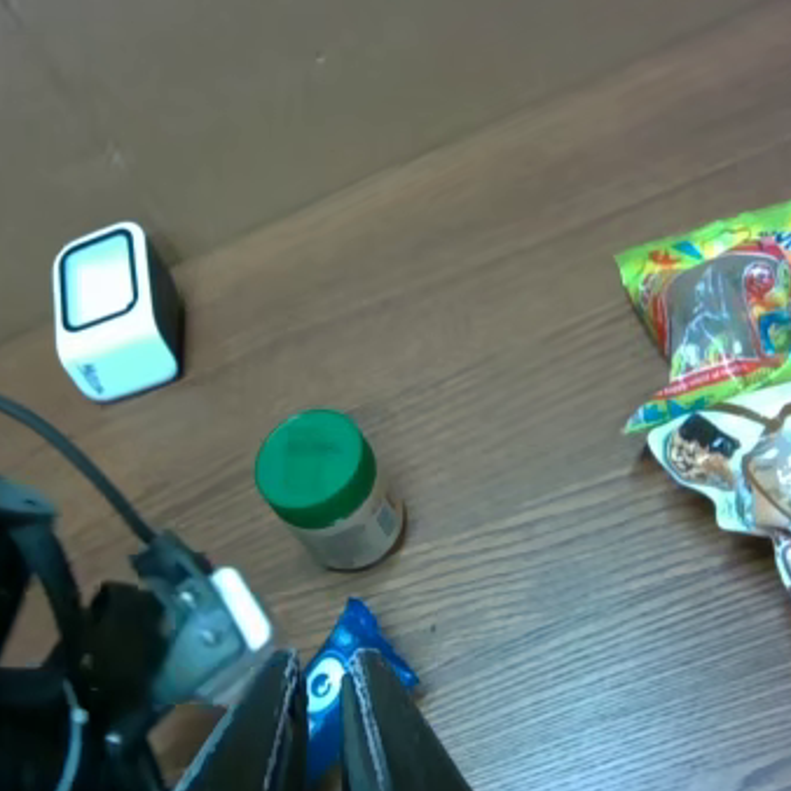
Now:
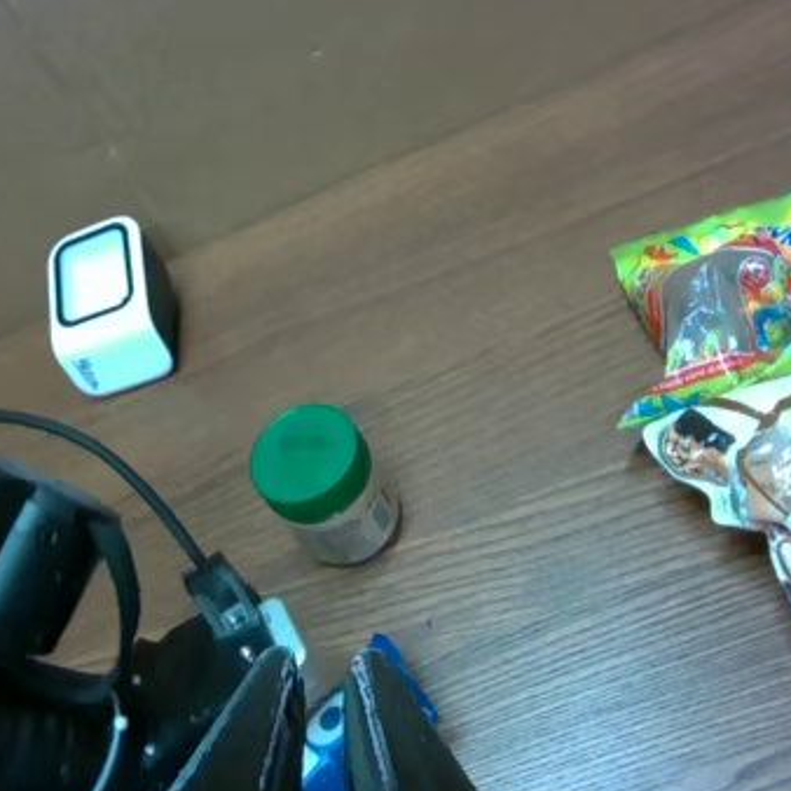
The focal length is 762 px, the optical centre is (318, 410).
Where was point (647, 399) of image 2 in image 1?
[651, 403]
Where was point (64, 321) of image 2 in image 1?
[69, 327]
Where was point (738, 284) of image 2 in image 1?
[742, 289]
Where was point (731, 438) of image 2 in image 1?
[736, 443]
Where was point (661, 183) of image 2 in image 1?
[665, 188]
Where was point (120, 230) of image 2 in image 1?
[125, 236]
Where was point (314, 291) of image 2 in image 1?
[319, 296]
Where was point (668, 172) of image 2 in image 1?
[672, 176]
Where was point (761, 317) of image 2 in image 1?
[766, 321]
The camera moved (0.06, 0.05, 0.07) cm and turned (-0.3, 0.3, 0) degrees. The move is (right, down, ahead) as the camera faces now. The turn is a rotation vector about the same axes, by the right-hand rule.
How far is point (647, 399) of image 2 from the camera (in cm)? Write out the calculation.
Match in image 1: (651, 403)
Lens distortion: small
Corrected for the turn = (651, 403) rotated by (0.3, -0.3, 0) degrees = (646, 399)
Shift in x = 646 − 647 = -1 px, too small to triangulate
Depth by eye ≈ 40.7 cm
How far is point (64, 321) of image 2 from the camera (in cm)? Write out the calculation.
Match in image 1: (69, 327)
Lens distortion: small
Corrected for the turn = (69, 327) rotated by (0.3, -0.3, 0) degrees = (64, 323)
Shift in y = 323 − 321 = 2 px, too small to triangulate
Depth by eye ≈ 61.3 cm
